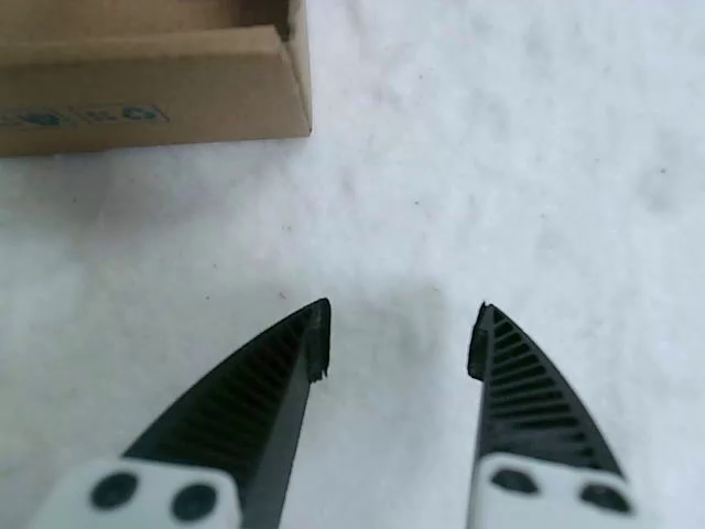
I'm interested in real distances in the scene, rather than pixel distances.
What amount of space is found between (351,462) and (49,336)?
4.38 inches

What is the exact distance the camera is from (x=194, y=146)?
17.7cm

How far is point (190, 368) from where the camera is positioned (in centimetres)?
16.9

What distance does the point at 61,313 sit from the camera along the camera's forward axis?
0.559ft

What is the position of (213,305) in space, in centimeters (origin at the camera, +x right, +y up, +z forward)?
(-5.2, -1.4, 17.2)

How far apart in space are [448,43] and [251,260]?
10.8 cm

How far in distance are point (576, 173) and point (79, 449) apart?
0.196 m

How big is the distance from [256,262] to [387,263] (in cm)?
4.6

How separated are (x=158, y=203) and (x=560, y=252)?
14.3 centimetres

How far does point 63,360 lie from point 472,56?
0.180m

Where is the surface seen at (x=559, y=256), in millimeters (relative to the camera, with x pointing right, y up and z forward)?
(69, 3, 175)

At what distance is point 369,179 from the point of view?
0.178 m

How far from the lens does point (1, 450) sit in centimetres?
16.4

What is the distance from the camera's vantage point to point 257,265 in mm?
174

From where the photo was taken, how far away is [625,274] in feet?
0.572

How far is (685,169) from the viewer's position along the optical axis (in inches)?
6.99

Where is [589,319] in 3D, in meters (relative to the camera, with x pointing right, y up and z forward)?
(0.079, -0.019, 0.172)

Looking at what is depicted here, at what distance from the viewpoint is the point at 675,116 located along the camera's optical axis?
0.180m
